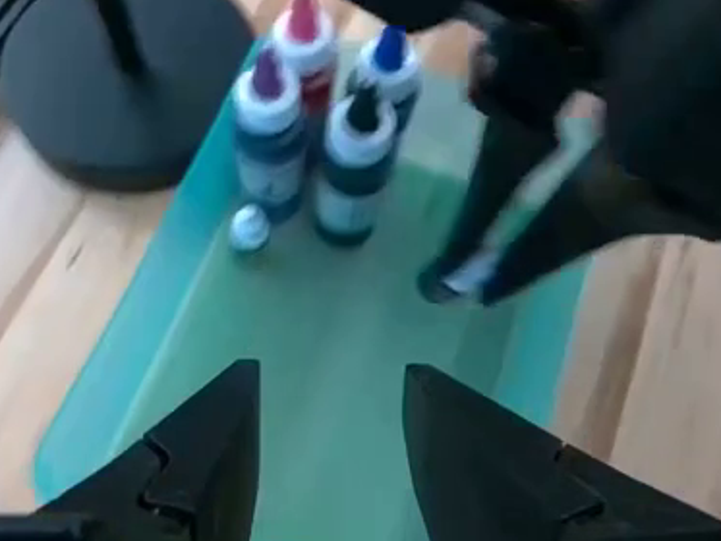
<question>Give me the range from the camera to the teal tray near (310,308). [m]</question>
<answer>0.338 m</answer>
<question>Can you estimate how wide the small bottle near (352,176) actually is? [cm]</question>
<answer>3.1 cm</answer>
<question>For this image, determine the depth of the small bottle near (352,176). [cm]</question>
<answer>28.4 cm</answer>
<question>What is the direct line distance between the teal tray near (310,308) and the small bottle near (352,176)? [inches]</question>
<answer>3.3 in</answer>
